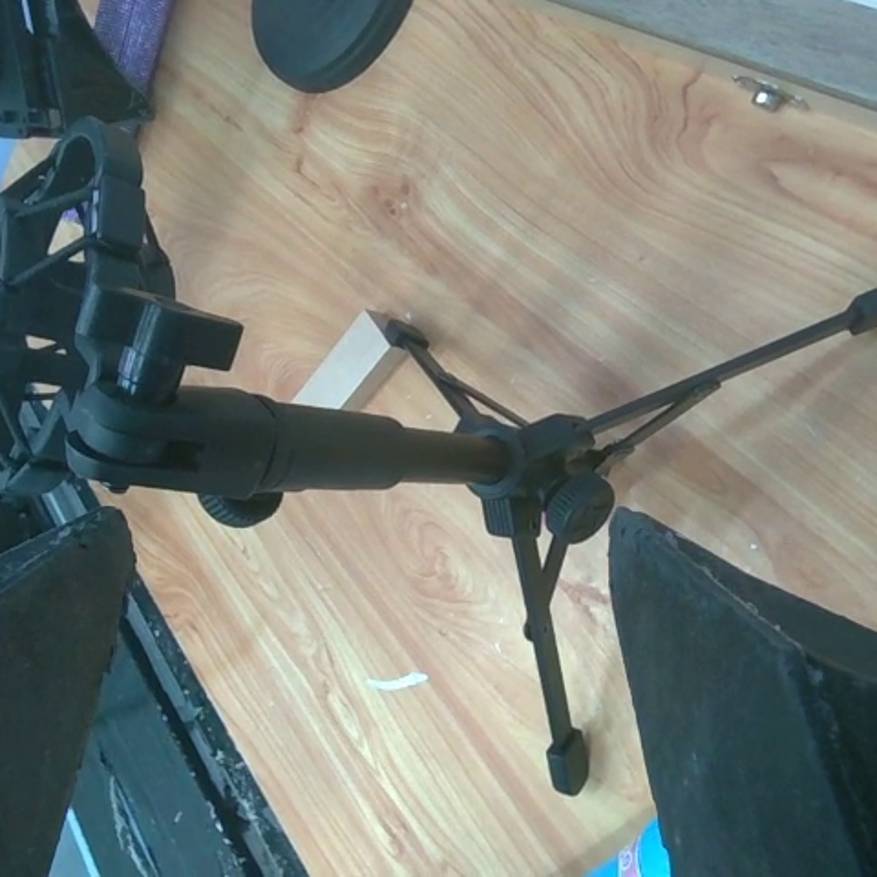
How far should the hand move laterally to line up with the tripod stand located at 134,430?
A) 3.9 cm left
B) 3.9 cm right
A)
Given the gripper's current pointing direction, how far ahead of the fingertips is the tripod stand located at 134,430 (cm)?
0.6 cm
